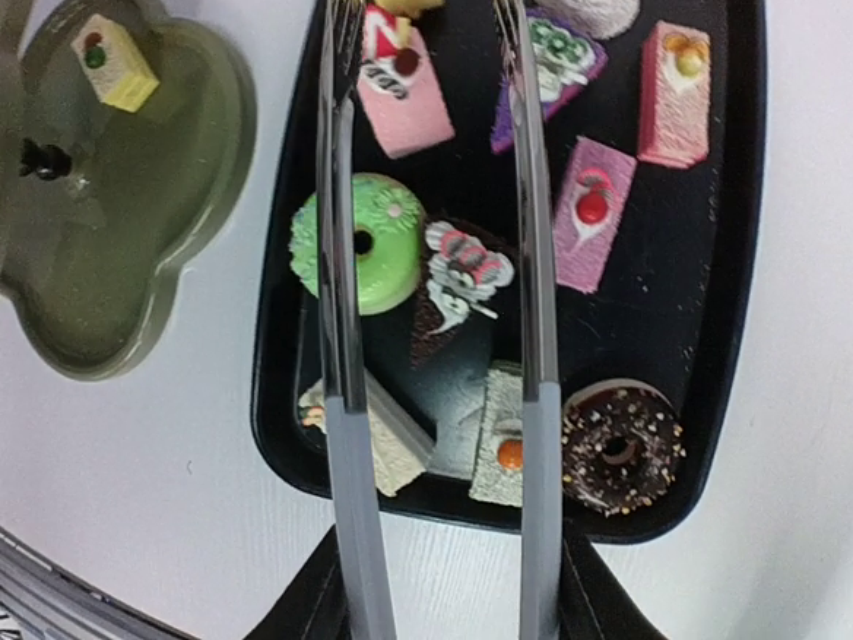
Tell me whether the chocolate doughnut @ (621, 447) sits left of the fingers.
no

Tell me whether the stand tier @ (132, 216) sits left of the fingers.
yes

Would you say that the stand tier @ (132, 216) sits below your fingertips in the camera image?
no

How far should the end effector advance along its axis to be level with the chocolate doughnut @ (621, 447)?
11.6 cm

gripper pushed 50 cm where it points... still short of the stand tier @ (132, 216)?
no

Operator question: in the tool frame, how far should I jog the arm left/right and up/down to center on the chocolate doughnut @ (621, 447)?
right by 8.5 cm, down by 8.9 cm

